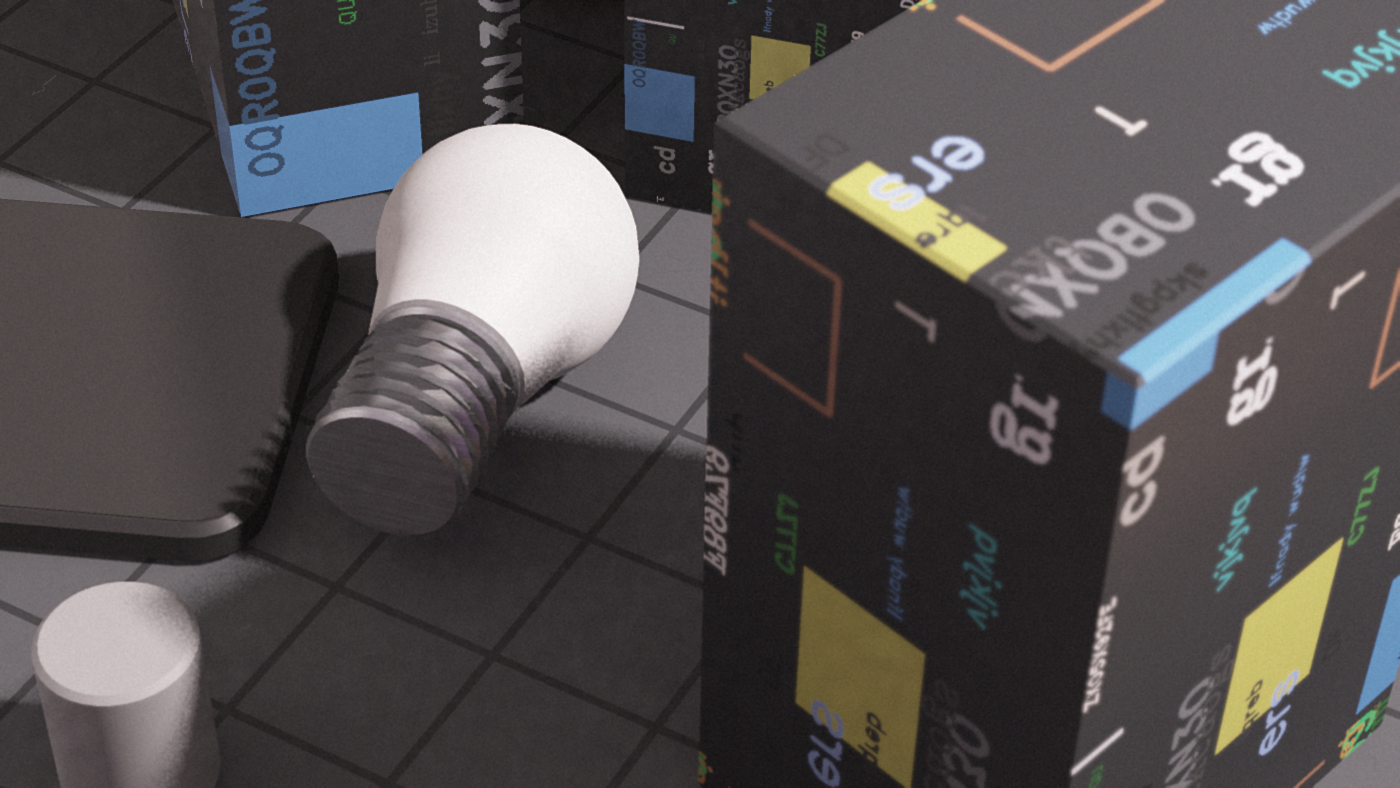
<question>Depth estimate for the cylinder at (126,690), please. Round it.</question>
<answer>0.36 m.</answer>
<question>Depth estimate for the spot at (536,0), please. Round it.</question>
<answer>0.53 m.</answer>
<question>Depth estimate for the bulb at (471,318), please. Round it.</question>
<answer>0.41 m.</answer>
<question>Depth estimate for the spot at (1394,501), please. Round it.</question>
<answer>0.35 m.</answer>
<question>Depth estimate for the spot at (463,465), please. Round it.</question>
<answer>0.40 m.</answer>
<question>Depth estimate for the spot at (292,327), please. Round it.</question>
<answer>0.45 m.</answer>
